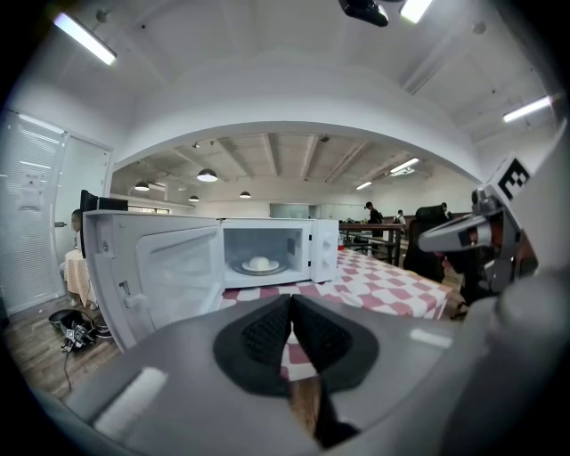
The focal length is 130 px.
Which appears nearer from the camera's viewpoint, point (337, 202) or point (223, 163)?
point (223, 163)

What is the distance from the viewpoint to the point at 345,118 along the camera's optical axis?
1.253m

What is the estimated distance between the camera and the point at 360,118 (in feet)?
4.103

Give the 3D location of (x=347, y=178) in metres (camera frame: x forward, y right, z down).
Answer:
(4.703, 2.297, -1.873)

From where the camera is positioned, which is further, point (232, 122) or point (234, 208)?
point (234, 208)

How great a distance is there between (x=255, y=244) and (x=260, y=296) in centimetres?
33.0

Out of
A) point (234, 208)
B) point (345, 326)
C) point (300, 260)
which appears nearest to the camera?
point (345, 326)

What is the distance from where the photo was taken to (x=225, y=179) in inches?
178.40

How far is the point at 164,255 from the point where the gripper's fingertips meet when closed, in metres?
0.163

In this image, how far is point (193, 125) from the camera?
124.6cm

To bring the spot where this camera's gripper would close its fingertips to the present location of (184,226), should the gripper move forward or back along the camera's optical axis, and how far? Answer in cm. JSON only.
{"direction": "forward", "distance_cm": 7.1}

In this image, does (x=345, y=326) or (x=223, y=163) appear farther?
(x=223, y=163)

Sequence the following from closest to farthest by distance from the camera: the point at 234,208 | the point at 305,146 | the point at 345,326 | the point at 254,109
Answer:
the point at 345,326 → the point at 254,109 → the point at 305,146 → the point at 234,208

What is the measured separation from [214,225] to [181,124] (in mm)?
2039

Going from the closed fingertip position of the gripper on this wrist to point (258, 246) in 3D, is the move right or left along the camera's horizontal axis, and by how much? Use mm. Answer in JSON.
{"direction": "left", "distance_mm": 162}

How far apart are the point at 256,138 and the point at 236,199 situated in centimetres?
227.9

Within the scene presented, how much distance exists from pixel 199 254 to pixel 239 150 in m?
4.247

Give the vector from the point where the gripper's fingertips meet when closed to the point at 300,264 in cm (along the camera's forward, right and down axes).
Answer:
(40.8, 4.4, 9.4)

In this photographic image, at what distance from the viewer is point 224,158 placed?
3629mm

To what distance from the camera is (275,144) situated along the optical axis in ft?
11.036

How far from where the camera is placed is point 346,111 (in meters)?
1.241

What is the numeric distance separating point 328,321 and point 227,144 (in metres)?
4.179

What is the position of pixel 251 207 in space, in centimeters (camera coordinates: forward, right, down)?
(465.6, -127.1, -70.2)

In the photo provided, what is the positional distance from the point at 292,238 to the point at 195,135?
1.875 m

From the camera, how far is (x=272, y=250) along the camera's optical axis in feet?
2.400

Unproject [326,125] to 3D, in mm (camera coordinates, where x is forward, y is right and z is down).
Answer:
(1289, 446, -1176)

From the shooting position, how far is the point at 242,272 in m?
0.477
